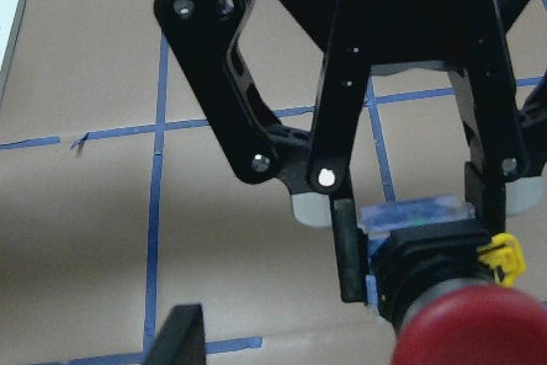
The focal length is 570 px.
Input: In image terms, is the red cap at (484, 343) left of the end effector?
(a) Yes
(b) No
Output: b
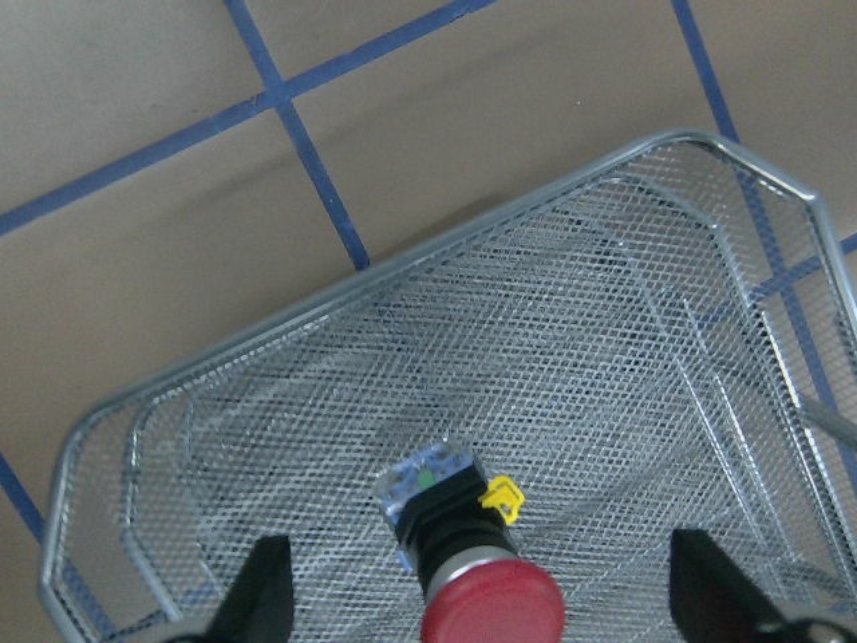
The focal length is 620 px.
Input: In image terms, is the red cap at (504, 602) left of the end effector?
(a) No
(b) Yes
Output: a
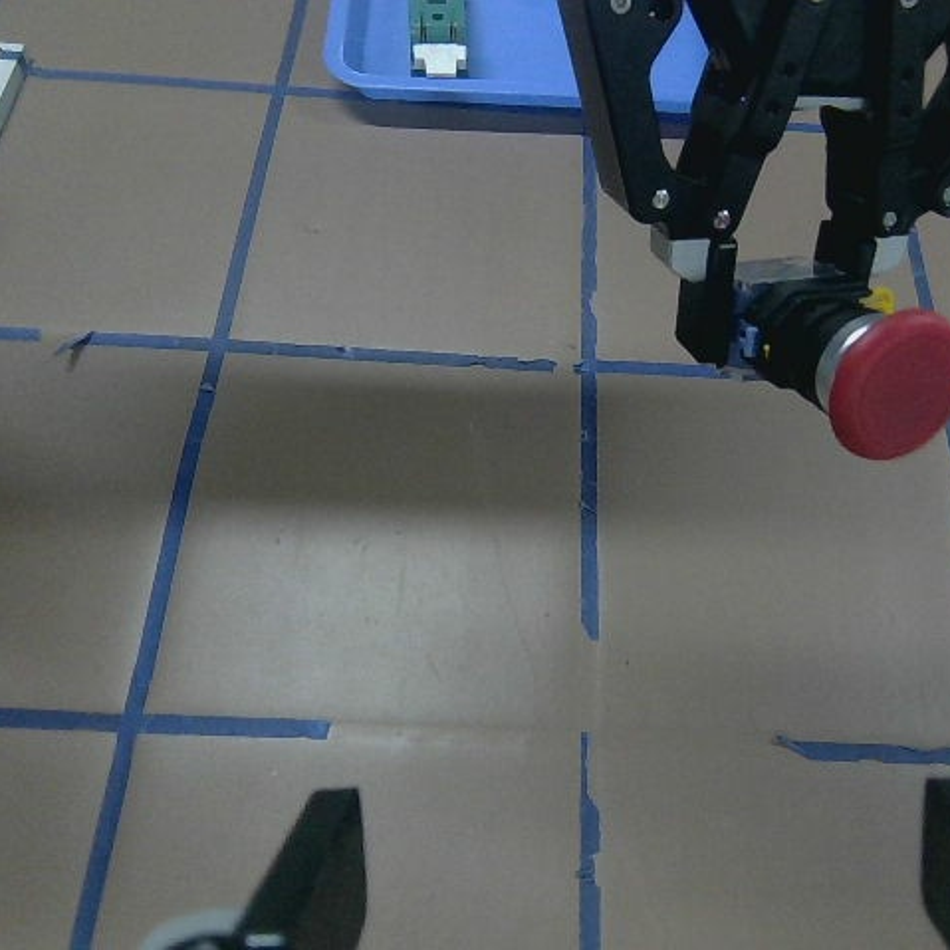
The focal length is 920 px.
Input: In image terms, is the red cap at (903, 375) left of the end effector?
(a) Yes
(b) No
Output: b
